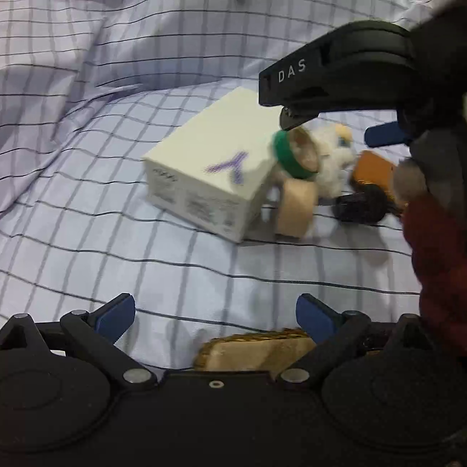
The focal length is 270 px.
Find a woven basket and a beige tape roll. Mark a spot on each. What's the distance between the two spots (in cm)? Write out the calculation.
Woven basket: at (251, 350), depth ≈ 16.5 cm
Beige tape roll: at (297, 208), depth ≈ 19.5 cm
Offset across the image ≈ 10.4 cm
Depth offset = 19.5 - 16.5 = 3.0 cm
Straight-line distance = √(offset across the image² + depth offset²) = √(10.4² + 3.0²) = 10.8 cm
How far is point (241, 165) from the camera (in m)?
0.198
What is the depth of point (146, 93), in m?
0.372
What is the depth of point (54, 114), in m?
0.275
